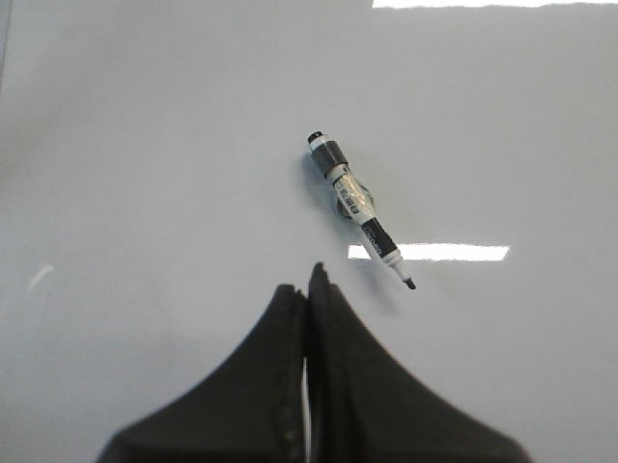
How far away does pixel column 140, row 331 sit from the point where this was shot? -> approx. 35.8 cm
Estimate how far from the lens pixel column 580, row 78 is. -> approx. 38.6 cm
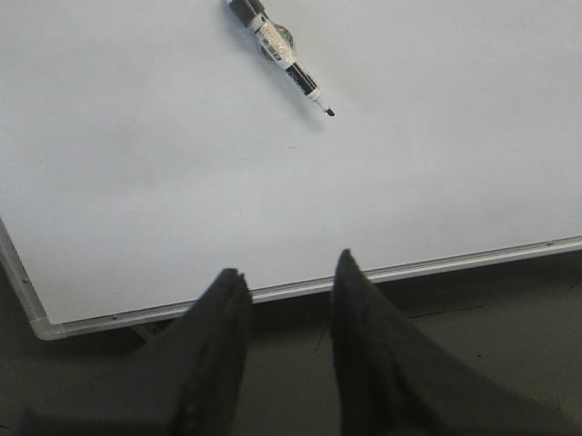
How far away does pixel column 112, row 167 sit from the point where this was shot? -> approx. 42.2 cm
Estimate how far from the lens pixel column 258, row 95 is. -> approx. 40.7 cm
